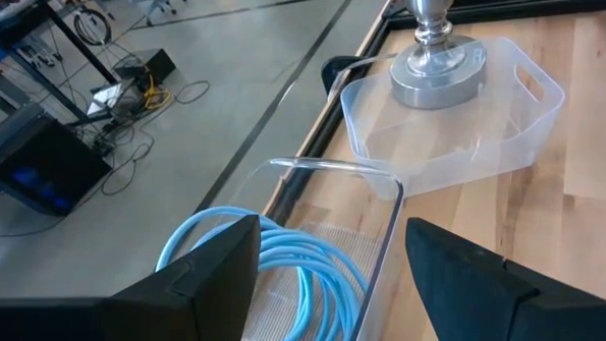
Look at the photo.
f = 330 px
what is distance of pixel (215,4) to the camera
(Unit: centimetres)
414
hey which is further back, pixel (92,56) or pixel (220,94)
pixel (92,56)
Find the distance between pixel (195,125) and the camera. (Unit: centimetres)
240
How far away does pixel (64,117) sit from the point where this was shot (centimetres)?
281
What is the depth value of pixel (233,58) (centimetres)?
295
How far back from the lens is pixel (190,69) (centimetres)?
313
